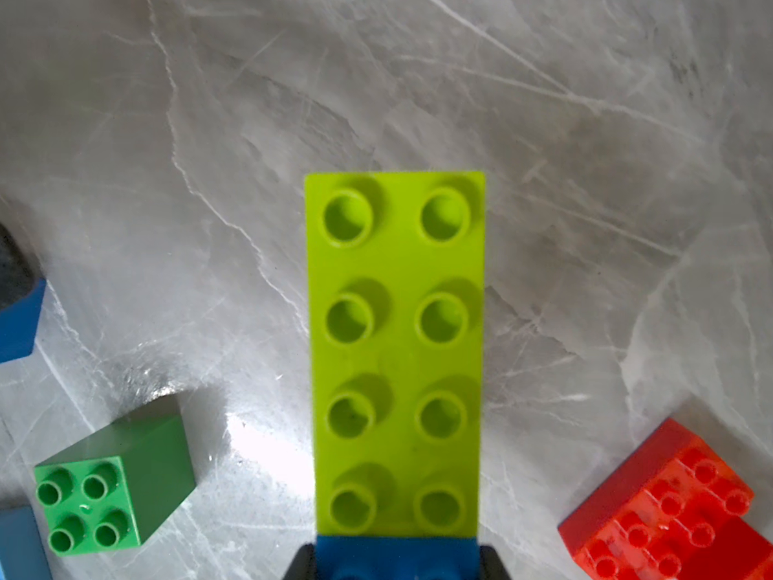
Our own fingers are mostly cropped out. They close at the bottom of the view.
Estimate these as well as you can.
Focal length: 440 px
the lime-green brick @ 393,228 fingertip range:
7 cm
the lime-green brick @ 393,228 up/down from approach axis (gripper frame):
7 cm up
